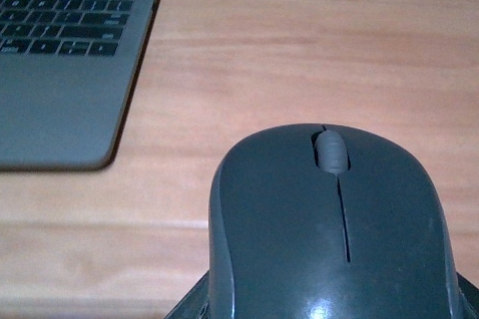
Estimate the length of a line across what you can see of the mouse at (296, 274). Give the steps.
Physical span ≈ 5.0 cm
Endpoints: (210, 275), (455, 274)
Apparent span = √((455 − 210)² + (275 − 274)²) = 245 px
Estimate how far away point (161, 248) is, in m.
0.199
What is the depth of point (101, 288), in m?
0.185
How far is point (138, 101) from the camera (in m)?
0.261
